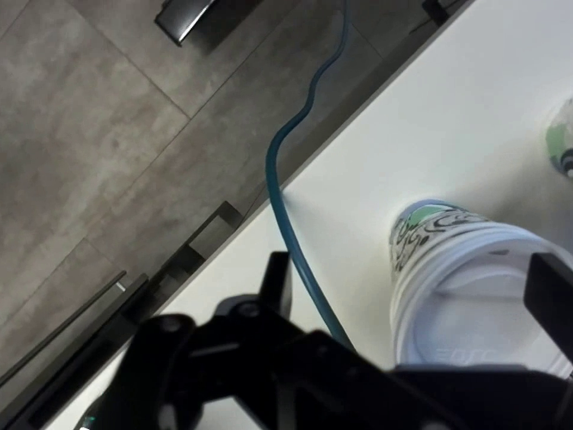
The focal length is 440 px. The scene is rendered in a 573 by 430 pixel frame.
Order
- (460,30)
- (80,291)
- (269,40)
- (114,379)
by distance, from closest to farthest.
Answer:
(114,379)
(460,30)
(269,40)
(80,291)

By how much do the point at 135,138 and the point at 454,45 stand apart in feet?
3.615

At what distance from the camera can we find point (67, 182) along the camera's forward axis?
1.304 meters

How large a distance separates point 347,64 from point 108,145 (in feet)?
2.262

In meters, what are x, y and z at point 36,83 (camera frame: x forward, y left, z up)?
(1.223, 0.658, 0.348)

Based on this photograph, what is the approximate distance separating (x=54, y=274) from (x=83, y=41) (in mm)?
694

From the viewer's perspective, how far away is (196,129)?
4.004 ft

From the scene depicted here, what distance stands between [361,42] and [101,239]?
0.931 meters

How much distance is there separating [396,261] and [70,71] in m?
1.216

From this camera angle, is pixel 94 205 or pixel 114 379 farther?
pixel 94 205

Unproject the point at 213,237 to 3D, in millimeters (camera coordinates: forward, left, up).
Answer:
(1077, 175, -56)

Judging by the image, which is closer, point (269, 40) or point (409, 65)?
point (409, 65)

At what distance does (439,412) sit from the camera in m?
0.071

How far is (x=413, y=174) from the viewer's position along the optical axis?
0.305 metres

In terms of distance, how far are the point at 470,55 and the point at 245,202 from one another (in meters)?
1.016

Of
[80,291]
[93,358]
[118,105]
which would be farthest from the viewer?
[80,291]

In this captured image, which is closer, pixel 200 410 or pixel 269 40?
pixel 200 410

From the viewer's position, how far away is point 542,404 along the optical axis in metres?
0.081

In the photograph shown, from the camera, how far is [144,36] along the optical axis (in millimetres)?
1162

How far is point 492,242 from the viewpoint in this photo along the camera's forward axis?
17.9 cm

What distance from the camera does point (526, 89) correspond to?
0.283 meters

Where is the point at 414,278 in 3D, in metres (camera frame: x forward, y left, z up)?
(0.187, -0.056, -0.028)

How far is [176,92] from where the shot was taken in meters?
1.196
